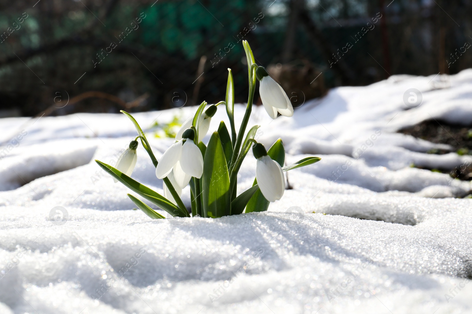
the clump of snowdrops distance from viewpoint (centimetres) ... 22
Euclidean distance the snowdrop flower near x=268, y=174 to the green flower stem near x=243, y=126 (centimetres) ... 3
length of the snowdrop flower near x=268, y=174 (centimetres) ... 2
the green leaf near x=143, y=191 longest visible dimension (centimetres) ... 5
